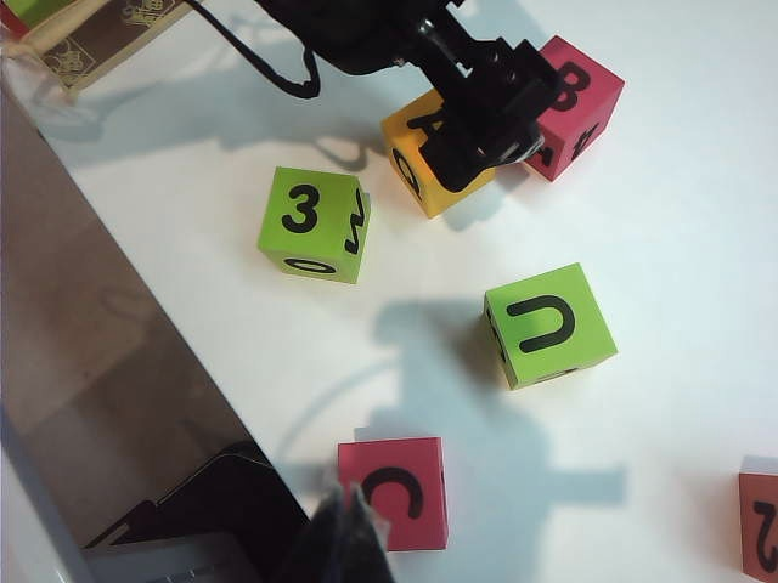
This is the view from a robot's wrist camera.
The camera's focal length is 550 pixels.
Which sideways move, left or right, gets the gripper away from the red cube located at 571,124? Answer: left
Which side should the gripper move toward to decrease its distance from the lime green cube located at 550,328? Answer: right
Considering only the vertical axis of the image, is the lime green cube located at 550,328 down or up from the red cube located at 571,124? Answer: down
